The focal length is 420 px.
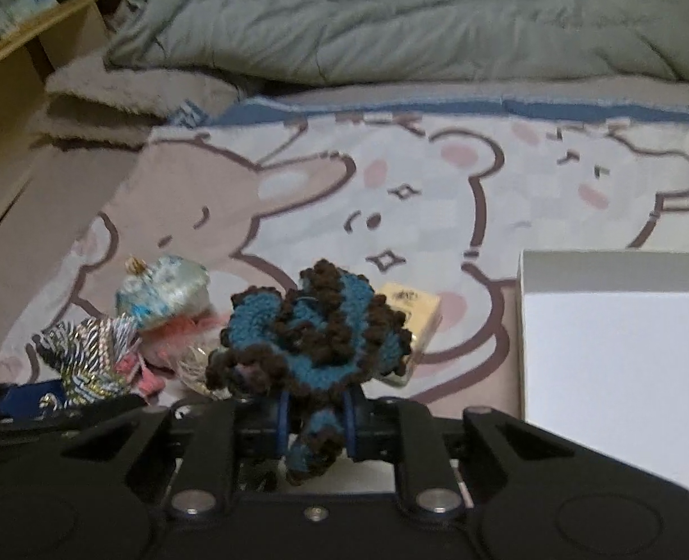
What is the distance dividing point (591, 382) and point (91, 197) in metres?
0.731

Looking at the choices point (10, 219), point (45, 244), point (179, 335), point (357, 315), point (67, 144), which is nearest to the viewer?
point (357, 315)

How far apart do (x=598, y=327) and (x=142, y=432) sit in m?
0.337

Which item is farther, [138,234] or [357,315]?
[138,234]

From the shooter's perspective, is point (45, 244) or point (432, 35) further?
point (432, 35)

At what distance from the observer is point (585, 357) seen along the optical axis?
0.936 feet

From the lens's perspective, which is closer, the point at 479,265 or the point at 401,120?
the point at 479,265

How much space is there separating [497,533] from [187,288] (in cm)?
32.1

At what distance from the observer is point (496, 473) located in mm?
67

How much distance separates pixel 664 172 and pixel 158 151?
27.95 inches

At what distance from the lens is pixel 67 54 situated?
865 mm

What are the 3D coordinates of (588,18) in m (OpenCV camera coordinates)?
(0.451, -0.471, 0.553)

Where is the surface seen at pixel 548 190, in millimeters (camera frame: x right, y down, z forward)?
(227, -98, 418)

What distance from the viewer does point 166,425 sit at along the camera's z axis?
8.2 cm

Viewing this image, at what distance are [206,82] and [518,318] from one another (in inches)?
25.81

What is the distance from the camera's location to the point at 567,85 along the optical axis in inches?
22.97

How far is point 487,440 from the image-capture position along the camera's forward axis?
0.076 metres

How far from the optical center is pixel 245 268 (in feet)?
1.387

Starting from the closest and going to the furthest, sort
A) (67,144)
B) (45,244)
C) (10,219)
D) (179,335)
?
(179,335)
(45,244)
(10,219)
(67,144)

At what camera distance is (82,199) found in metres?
0.608

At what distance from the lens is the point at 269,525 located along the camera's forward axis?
51 millimetres

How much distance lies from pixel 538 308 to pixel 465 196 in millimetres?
160

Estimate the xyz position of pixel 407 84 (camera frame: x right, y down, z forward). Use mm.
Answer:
(112, -333, 656)
